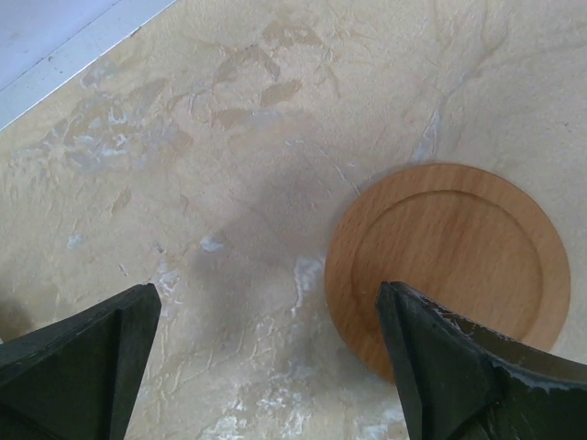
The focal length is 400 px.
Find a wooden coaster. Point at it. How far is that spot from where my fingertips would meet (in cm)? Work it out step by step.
Where the fingertips would meet: pixel (269, 290), depth ≈ 14.8 cm
Wooden coaster: pixel (445, 231), depth ≈ 15.2 cm
Ahead = object depth - fingertip depth = 15.2 - 14.8 = 0.4 cm
Right of the fingertips ≈ 6.8 cm
Down from the fingertips ≈ -2.2 cm
Straight-line distance = √(ahead² + right² + down²) = √(0.4² + 6.8² + (-2.2)²) = 7.2 cm
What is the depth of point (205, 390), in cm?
17.4
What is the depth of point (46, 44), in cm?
20.1
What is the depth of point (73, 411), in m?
0.090
